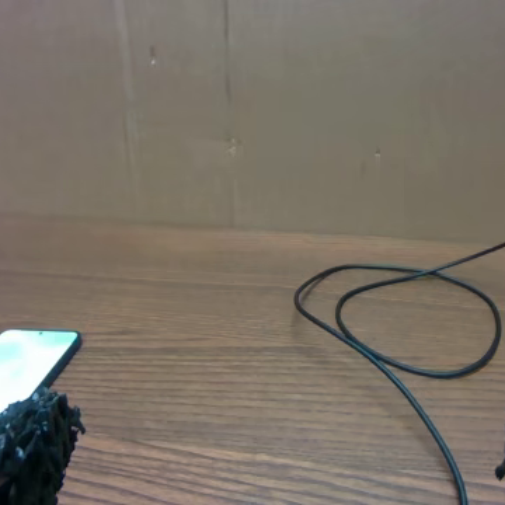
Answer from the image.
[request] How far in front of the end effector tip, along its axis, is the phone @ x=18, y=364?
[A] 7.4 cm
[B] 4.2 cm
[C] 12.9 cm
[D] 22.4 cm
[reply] [D]
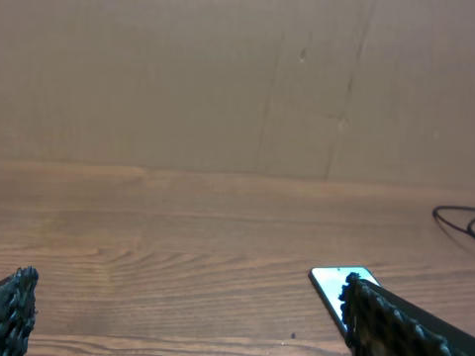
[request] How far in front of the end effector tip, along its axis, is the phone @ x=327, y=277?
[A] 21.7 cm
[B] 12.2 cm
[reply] [A]
